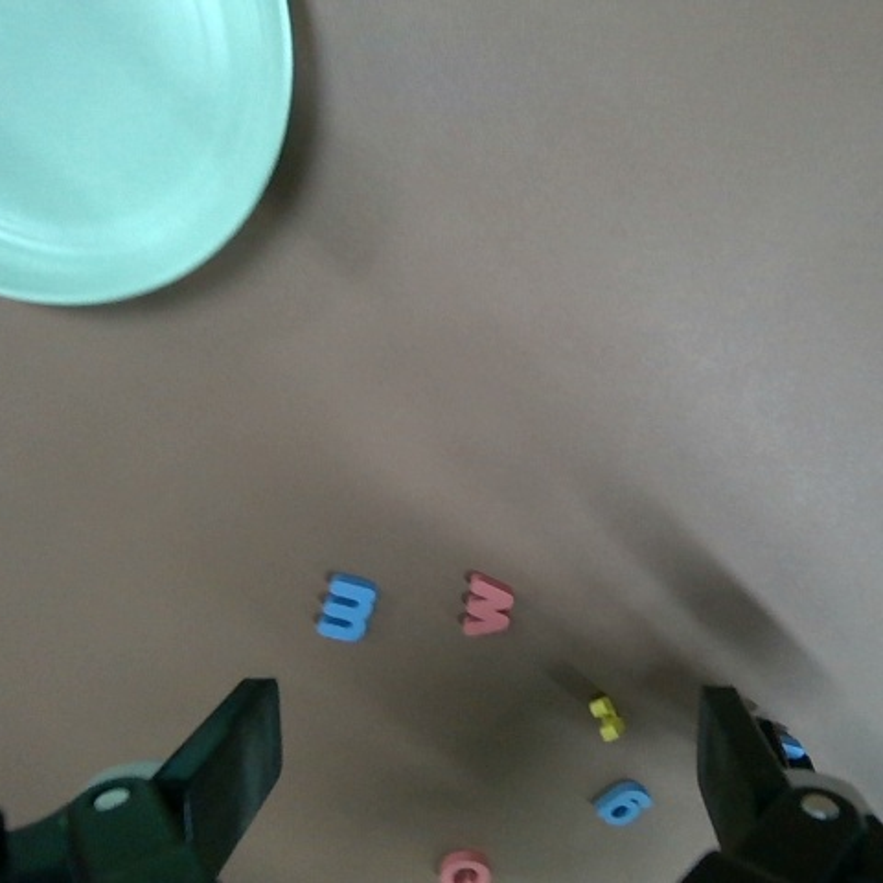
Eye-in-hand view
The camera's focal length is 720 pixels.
the mint-green plate at pixel <114, 127> from gripper fingertips (inches) ... 11.0
